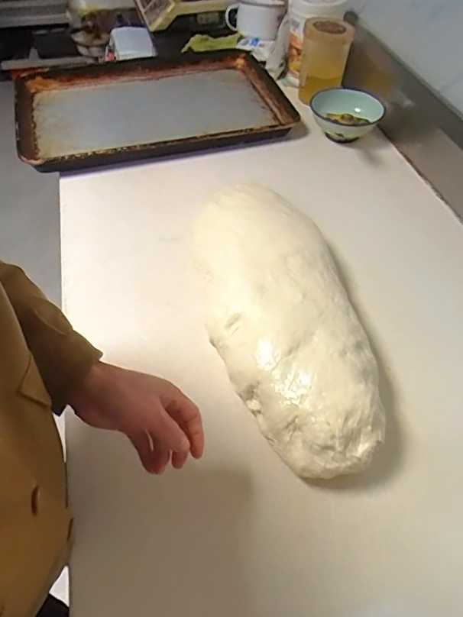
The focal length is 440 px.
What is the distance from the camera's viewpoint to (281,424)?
522 mm

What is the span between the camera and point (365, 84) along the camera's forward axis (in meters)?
1.15

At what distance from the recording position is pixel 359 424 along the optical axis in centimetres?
49.8

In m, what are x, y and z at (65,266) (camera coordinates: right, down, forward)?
(-0.288, -0.072, 0.767)

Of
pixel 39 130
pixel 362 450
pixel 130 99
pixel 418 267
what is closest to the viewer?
pixel 362 450

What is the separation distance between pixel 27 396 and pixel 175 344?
1.099ft

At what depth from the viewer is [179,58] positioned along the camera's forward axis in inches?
50.93

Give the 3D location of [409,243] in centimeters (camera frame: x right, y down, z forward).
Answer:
(37.3, -13.5, 92.2)

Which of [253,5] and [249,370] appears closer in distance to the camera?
[249,370]

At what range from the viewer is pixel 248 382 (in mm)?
551

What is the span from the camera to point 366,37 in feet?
3.44

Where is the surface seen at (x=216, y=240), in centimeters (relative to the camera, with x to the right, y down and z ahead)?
(-2.4, -10.9, 70.2)

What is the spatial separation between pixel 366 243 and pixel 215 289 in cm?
47.1

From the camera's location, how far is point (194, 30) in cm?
133.8

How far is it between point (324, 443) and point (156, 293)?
369 millimetres

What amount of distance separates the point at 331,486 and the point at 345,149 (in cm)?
74.9

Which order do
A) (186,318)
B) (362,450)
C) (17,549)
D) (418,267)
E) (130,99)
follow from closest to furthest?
1. (17,549)
2. (362,450)
3. (186,318)
4. (418,267)
5. (130,99)

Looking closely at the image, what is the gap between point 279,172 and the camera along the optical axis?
1025 millimetres

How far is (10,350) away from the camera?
32.4 cm

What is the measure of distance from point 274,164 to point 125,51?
0.72 m

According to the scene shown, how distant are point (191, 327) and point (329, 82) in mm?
714

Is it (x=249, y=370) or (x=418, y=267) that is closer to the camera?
(x=249, y=370)

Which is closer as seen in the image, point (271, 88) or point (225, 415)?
point (225, 415)
